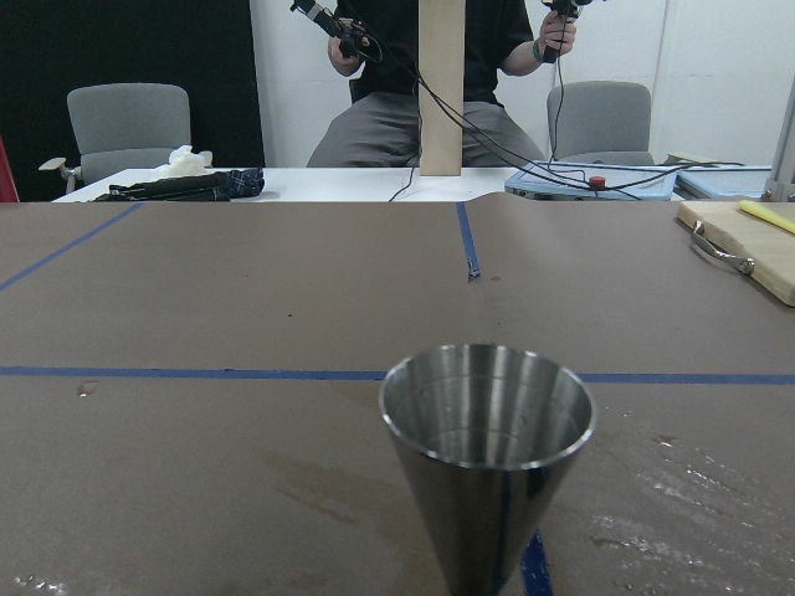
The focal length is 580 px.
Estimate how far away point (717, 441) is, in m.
0.296
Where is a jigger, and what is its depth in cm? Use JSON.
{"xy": [490, 422], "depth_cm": 15.4}
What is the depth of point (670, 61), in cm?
237.8
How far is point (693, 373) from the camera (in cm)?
35.5
